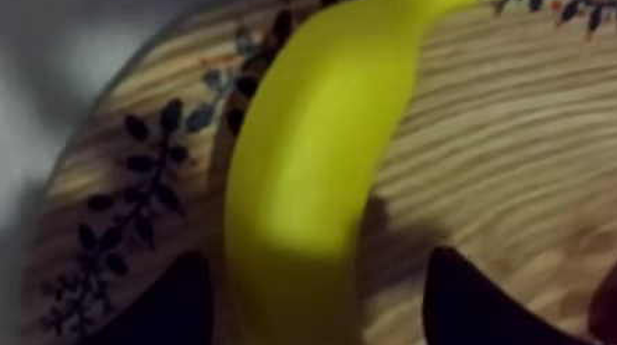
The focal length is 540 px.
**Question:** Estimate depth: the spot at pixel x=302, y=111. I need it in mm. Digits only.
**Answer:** 128

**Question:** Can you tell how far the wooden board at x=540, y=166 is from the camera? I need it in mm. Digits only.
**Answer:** 178

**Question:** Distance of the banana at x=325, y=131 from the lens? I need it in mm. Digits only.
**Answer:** 129

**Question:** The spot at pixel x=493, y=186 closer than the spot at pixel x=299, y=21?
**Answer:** no

